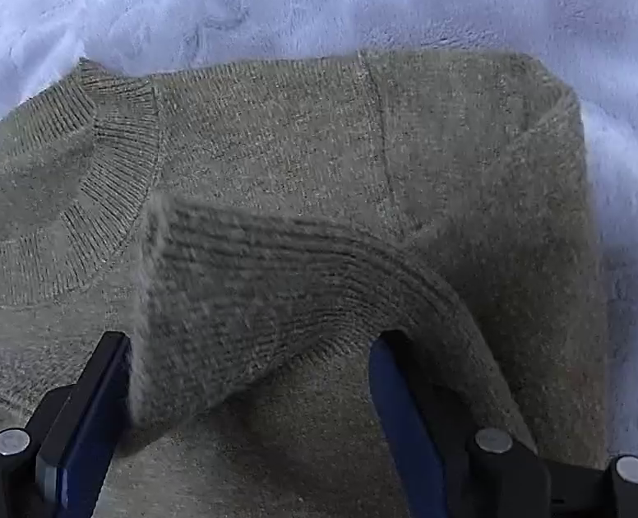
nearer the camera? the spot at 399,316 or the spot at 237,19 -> spot at 399,316
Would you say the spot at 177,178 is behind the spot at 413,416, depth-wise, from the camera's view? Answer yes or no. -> Yes.
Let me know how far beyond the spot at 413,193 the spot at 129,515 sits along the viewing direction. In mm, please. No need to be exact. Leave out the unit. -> 30
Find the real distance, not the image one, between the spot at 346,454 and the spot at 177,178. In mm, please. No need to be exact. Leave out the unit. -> 103
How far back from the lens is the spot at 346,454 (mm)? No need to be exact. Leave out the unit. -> 139
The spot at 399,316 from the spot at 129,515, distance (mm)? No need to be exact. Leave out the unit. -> 133
